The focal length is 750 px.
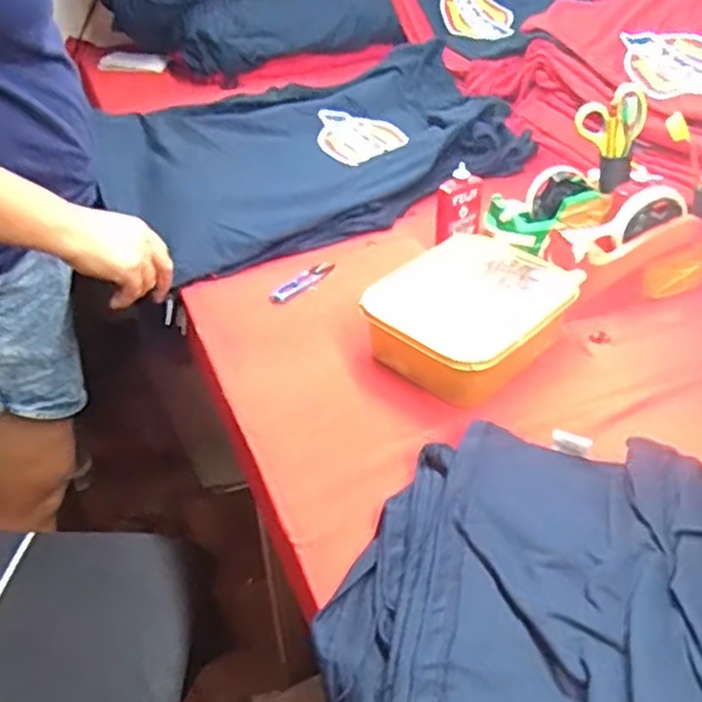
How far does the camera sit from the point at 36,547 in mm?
837

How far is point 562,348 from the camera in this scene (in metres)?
0.798

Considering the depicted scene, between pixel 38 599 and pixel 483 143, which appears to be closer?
pixel 38 599

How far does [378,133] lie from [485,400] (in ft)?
2.209

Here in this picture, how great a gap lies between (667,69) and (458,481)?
766 mm

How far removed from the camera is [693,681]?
0.491 metres

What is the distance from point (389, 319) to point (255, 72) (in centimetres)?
97.1

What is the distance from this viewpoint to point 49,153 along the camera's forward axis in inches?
34.97

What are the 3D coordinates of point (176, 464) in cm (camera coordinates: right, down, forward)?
(-42.1, 27.6, 181.5)

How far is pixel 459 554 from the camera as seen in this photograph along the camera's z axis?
57.9 cm

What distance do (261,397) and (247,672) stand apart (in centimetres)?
82.9

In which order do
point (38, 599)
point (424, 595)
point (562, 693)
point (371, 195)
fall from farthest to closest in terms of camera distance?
point (371, 195) → point (38, 599) → point (424, 595) → point (562, 693)

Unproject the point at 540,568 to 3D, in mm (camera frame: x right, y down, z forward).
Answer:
(141, 163, 561)

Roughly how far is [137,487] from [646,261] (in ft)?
4.317

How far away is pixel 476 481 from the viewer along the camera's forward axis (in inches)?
24.55

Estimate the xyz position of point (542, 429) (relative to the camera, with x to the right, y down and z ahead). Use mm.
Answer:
(182, 75, 713)

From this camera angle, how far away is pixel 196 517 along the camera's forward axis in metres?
1.752

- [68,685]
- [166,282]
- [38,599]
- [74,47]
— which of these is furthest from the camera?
[74,47]

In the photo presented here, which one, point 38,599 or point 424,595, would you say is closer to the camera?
point 424,595

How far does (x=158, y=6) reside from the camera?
4.972 ft

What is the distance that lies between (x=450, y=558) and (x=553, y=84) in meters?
0.877

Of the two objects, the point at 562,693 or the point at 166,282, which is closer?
the point at 562,693

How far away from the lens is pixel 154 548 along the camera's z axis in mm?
829
